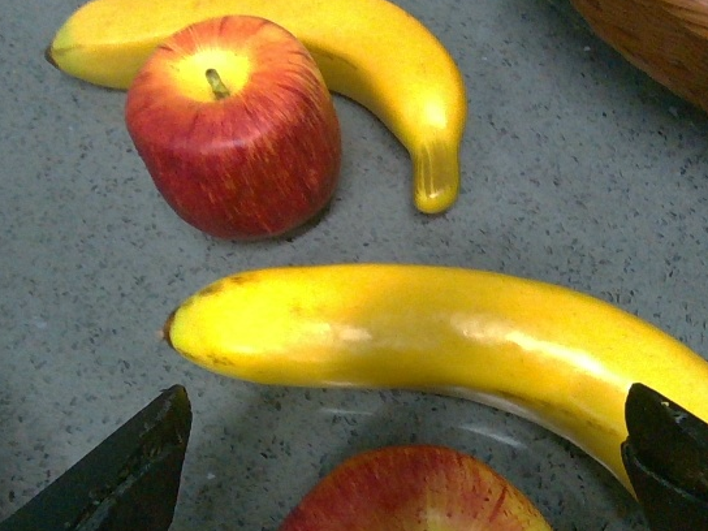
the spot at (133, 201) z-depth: 21.7 centimeters
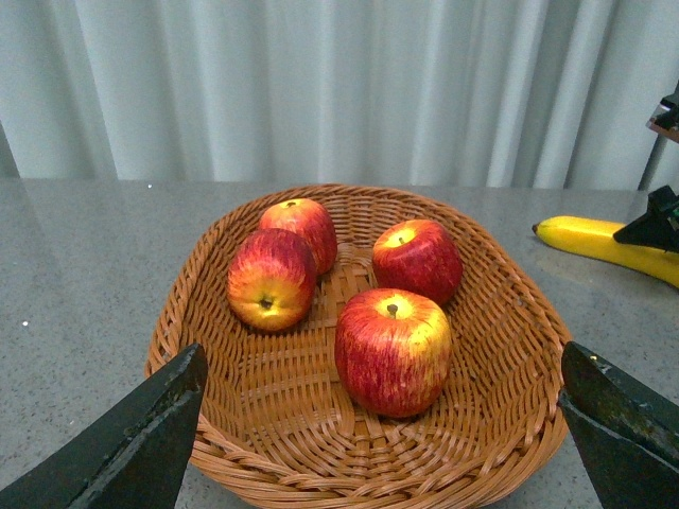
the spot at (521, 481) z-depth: 16.3 centimeters
